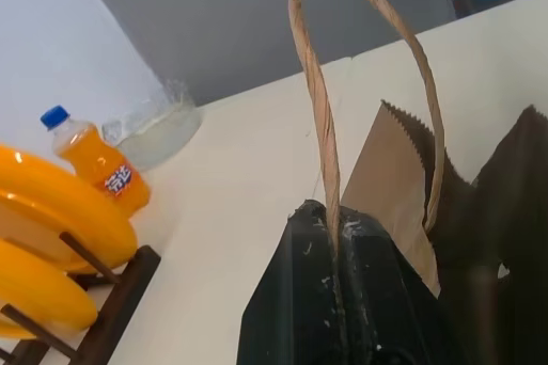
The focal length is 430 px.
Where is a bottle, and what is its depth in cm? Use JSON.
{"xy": [98, 163], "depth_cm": 48.5}
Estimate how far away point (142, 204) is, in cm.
52.7
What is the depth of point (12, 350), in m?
0.40
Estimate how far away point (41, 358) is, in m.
0.39
